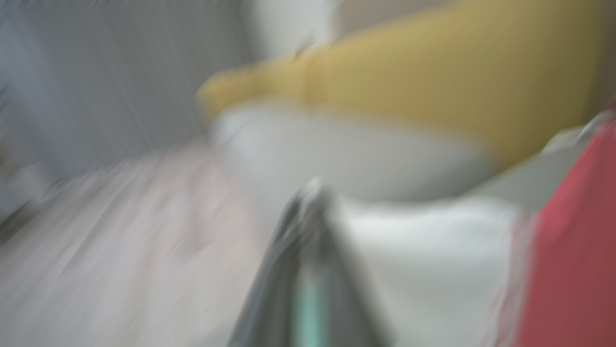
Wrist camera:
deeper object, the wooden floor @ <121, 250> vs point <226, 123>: Point <226, 123>.
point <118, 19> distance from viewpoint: 246.2 cm.
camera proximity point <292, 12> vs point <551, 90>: Point <551, 90>.
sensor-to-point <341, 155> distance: 64.9 cm.
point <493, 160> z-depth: 59.1 cm.
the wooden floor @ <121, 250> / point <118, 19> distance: 274.9 cm.
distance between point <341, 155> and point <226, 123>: 134.6 cm.
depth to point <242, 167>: 100.6 cm.
